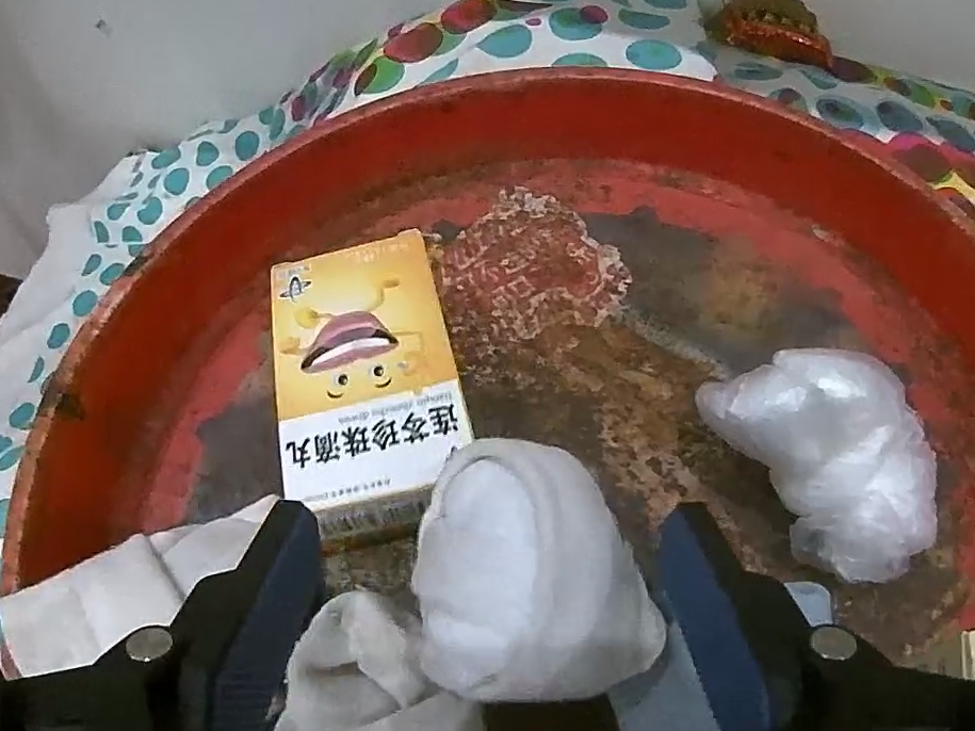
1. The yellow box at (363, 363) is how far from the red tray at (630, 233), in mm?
Around 113 mm.
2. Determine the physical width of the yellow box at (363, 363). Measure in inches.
Around 2.0 in.
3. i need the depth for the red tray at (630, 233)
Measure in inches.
Around 9.2 in.
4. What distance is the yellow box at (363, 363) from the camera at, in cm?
Around 17.7 cm.
